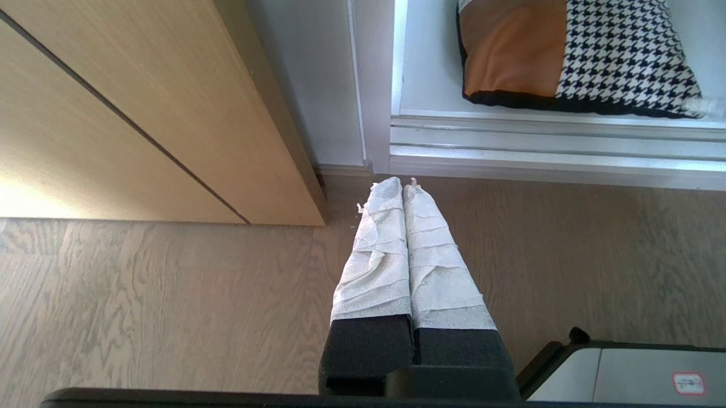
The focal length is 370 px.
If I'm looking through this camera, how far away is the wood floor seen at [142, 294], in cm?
around 71.6 centimeters

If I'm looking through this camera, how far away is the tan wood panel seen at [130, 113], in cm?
around 37.2 centimeters

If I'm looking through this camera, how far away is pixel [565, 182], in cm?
around 78.2 centimeters

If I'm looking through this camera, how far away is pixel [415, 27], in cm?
around 85.1 centimeters

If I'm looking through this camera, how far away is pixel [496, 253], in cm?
around 73.9 centimeters

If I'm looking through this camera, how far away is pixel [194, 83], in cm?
around 32.4 centimeters

